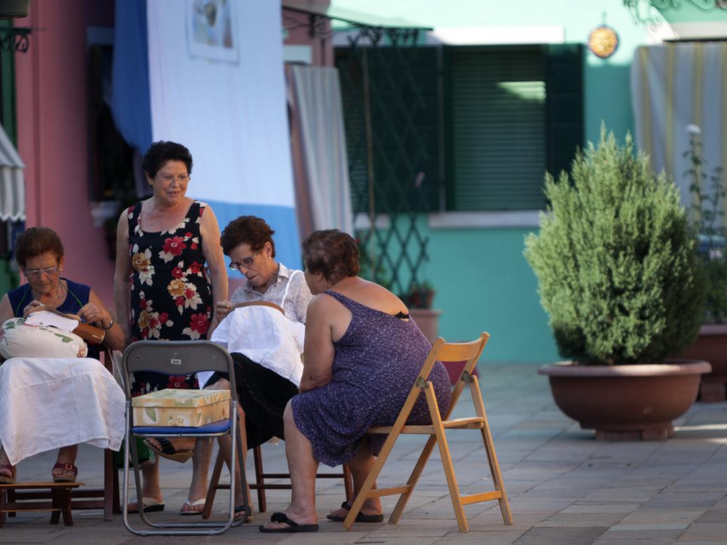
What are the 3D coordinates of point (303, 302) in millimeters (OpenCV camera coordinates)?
(-230, 114, 11354)

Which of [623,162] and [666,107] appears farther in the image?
[666,107]

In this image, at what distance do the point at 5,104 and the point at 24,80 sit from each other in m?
0.26

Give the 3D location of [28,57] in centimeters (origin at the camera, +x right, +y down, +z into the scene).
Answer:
(-209, -134, 1854)

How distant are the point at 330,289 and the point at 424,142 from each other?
53.5ft

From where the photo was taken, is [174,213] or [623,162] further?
[623,162]

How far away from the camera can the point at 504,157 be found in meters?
26.9

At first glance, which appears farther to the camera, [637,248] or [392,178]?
[392,178]

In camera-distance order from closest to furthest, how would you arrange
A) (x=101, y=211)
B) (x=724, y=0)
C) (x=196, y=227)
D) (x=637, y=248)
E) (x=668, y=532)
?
(x=668, y=532), (x=196, y=227), (x=637, y=248), (x=101, y=211), (x=724, y=0)

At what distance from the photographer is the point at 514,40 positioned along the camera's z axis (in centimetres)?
2652

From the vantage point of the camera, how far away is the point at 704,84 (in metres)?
25.8

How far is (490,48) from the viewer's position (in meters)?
26.8

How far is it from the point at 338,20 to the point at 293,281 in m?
12.9

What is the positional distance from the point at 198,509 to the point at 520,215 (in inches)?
624

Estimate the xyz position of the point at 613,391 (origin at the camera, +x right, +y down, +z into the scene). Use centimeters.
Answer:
(130, 62, 1548)

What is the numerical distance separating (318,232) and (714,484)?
2689 millimetres

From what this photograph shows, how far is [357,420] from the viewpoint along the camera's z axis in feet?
33.4

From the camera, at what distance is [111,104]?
19078mm

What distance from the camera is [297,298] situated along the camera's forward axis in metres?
11.3

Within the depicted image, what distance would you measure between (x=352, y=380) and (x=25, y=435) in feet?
4.36

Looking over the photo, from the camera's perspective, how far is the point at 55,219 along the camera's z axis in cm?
1883

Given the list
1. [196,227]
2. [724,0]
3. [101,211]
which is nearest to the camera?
[196,227]

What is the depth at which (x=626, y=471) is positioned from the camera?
13.6 metres
